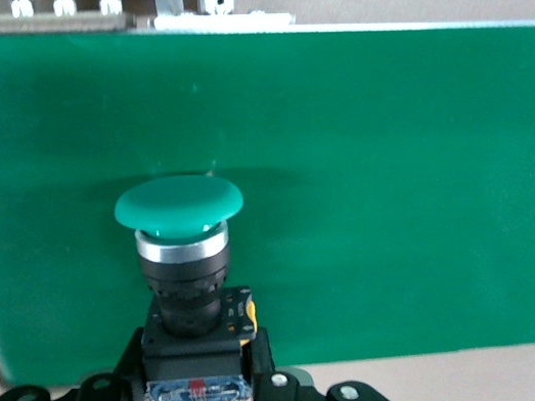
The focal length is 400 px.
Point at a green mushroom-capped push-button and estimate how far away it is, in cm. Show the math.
Location: (180, 206)
Edges: (115, 207), (241, 207)
Apparent size = 241 - 115 = 126 px
Real size ≈ 4.1 cm
Distance = focal length * real size / apparent size = 400 * 4.1 / 126 = 13.0 cm
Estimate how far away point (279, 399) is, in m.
0.11
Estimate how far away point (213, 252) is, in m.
0.12
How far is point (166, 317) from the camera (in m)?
0.13
